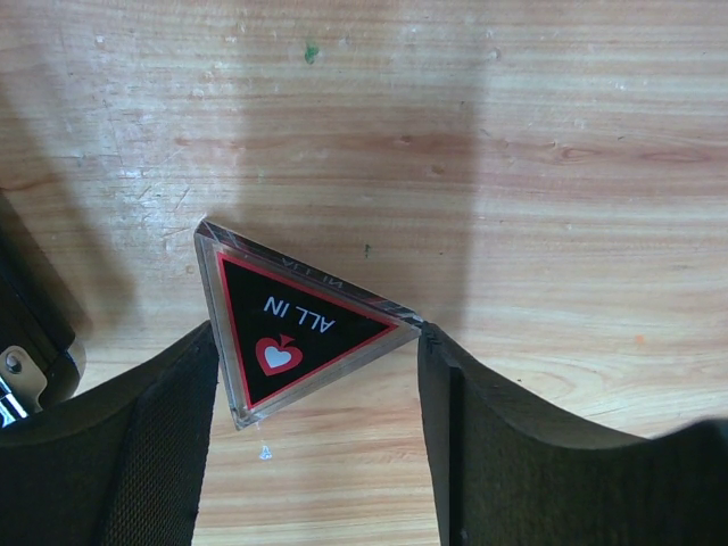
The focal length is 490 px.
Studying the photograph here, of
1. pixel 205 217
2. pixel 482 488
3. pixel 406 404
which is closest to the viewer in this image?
pixel 482 488

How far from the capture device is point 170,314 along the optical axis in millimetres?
147

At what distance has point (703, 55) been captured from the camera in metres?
0.12

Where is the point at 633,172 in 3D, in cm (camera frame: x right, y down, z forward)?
(7.3, -2.7, 13.5)

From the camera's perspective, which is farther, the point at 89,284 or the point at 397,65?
the point at 89,284

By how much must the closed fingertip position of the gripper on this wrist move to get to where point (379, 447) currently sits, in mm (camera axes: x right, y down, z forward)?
(18, 45, 30)

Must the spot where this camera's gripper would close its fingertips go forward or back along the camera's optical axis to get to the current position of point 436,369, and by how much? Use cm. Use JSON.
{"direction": "back", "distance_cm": 2.9}

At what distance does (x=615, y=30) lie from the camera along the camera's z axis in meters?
0.12

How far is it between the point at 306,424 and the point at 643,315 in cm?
11.6

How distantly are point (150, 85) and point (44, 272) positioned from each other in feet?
0.21

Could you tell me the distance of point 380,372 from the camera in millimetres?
162

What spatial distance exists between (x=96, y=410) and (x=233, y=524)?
0.14 metres

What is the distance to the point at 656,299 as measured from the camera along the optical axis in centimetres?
15.6

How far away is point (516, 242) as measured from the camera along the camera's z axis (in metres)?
0.14

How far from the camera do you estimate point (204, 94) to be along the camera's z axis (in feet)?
0.39

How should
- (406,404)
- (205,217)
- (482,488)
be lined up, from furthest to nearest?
(406,404) → (205,217) → (482,488)

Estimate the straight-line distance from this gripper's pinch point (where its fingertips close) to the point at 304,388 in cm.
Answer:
2.0

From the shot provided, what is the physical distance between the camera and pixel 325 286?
0.14 metres

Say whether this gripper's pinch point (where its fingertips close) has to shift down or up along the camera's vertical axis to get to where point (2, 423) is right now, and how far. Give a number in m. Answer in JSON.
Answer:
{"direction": "down", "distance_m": 0.018}

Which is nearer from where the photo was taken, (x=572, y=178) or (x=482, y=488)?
(x=482, y=488)

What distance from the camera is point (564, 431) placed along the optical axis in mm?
71

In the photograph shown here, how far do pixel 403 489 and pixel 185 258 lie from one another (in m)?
0.12

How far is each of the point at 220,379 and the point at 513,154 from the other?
0.11 m

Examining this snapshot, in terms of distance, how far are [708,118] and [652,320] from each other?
0.204 feet

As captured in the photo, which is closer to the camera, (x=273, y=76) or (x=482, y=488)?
(x=482, y=488)

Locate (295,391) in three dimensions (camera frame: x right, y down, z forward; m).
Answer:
(-0.022, 0.038, 0.154)

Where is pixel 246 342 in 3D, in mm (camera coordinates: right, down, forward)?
(-35, 21, 144)
